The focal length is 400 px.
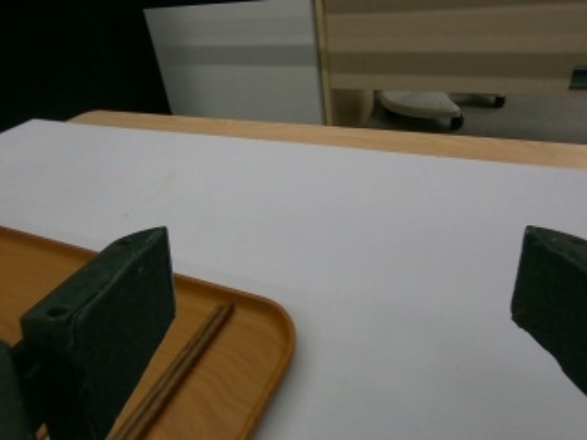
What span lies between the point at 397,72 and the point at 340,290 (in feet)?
4.08

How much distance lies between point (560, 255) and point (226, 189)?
31.7 cm

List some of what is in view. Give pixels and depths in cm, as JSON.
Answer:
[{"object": "chopsticks", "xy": [178, 367], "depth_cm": 21.2}]

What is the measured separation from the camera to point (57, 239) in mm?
337

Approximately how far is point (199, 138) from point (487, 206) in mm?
331

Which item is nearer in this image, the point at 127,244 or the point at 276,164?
the point at 127,244

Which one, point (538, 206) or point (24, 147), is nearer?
point (538, 206)

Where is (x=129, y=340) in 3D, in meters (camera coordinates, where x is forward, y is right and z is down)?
(0.076, -0.031, 0.023)

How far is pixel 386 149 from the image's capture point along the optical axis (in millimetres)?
432

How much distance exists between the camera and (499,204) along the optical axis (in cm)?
29.8

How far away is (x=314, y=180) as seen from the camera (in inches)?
14.35

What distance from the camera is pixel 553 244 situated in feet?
0.26

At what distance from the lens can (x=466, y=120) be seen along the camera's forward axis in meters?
1.81

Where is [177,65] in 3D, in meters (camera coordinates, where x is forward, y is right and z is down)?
(1.653, -0.477, -0.638)

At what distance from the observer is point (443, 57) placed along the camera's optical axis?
1228 millimetres

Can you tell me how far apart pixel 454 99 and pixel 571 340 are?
206.8cm

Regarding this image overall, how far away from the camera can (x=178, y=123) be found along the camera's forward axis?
58.1cm

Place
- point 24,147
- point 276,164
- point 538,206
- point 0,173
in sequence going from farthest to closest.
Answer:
point 24,147
point 0,173
point 276,164
point 538,206
